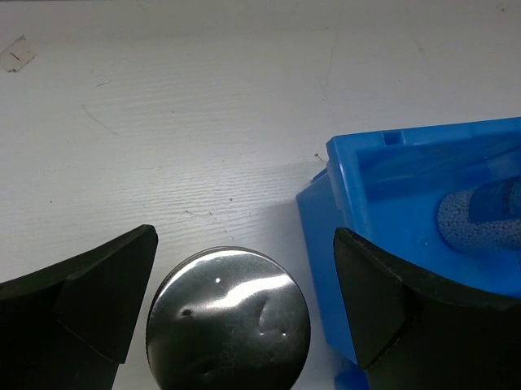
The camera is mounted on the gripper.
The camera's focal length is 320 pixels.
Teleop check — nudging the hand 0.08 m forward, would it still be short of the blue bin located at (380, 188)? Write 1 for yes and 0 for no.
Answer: 1
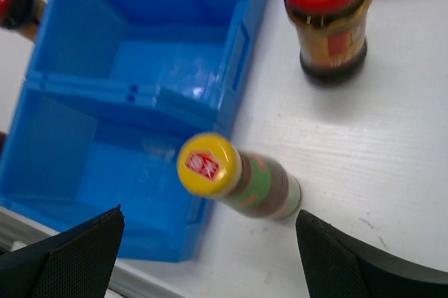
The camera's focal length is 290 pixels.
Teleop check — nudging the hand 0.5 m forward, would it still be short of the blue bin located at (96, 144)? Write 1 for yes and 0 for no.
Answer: 0
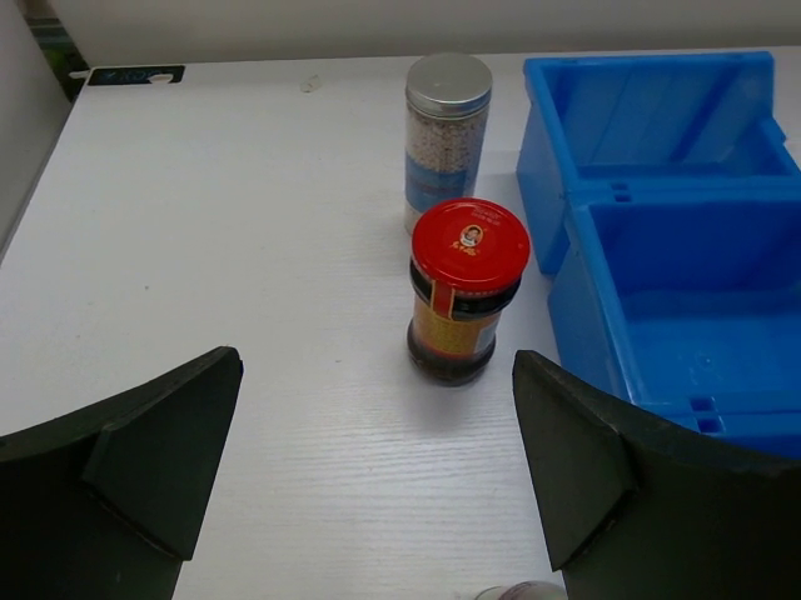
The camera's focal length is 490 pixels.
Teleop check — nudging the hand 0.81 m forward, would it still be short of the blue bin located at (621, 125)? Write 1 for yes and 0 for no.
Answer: 0
